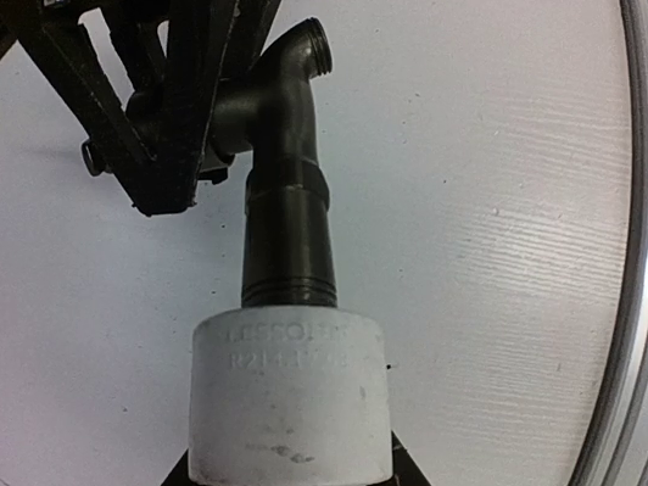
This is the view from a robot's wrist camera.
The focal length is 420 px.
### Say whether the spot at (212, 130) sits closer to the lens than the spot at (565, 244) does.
yes

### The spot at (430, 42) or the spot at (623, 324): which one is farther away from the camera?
the spot at (430, 42)

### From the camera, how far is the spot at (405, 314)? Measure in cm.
24.9cm

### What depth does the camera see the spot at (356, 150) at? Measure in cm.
26.5cm

